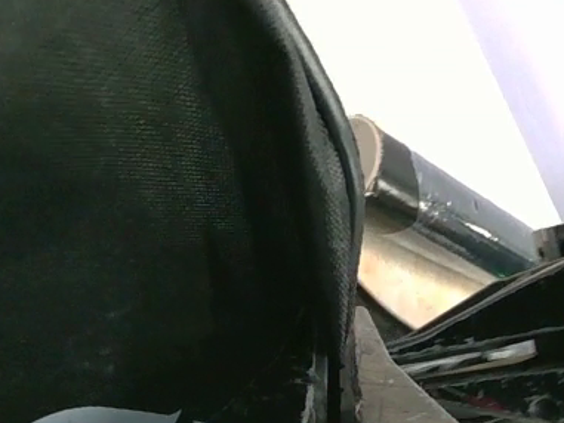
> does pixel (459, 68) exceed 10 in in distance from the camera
yes
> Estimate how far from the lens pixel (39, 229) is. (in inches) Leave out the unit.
6.1
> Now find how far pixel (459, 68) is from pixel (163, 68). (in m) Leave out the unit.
0.593
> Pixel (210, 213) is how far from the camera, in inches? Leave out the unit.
5.9
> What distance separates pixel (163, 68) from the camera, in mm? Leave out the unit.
139
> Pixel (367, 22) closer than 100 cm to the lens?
yes
